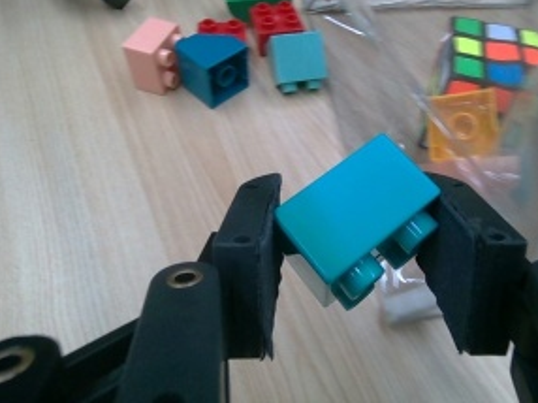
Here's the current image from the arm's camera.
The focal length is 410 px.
Input: Do you know how wide the orange brick seen at (x=461, y=123) is? [millimetres] Leave out the unit.
Output: 33
Input: Depth of the teal toy brick seen at (x=352, y=209) from the viewer? [millimetres] Leave out the unit.
Output: 87
Input: Report the depth value at the orange brick seen at (x=461, y=123). [millimetres] Leave out the unit.
Output: 199
Input: Can you estimate how far the teal toy brick seen at (x=352, y=209) is from the orange brick seen at (x=461, y=123)? [millimetres] Leave out the unit.
Output: 133
